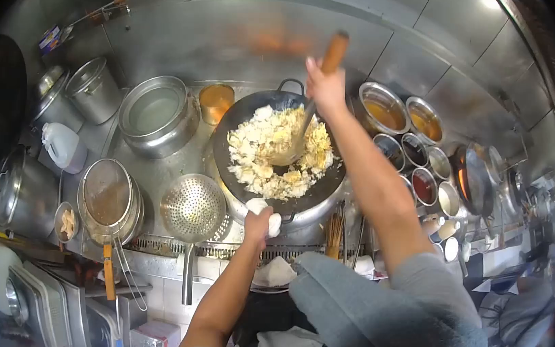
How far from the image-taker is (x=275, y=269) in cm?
59.3

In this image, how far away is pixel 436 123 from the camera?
0.887 m

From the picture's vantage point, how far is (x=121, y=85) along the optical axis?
85.0 centimetres

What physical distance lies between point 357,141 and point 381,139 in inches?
22.73

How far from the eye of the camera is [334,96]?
344 mm

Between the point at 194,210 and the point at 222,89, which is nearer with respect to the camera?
the point at 194,210

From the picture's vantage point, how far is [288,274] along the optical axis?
0.591 metres

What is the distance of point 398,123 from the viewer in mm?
954

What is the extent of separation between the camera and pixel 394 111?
0.929 metres

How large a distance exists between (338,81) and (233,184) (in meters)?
0.439

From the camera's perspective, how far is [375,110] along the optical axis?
0.947m

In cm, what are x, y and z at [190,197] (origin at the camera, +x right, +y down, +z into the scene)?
(-31.8, 8.3, 71.5)

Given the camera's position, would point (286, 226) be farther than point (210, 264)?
Yes

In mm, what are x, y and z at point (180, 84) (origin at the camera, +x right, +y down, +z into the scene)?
(-436, -409, 808)

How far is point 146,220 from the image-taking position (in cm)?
69.5

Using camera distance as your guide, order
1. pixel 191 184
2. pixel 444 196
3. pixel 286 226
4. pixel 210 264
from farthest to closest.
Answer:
pixel 444 196 → pixel 286 226 → pixel 191 184 → pixel 210 264

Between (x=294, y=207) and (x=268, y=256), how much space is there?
0.232 metres

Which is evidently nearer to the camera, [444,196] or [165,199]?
[165,199]

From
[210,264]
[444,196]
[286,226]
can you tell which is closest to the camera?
[210,264]

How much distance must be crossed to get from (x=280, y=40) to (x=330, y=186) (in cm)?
77.7

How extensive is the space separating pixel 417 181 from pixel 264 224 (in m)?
0.776

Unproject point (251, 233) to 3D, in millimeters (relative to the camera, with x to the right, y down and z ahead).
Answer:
(-63, 145, 488)

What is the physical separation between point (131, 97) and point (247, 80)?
1.927 ft
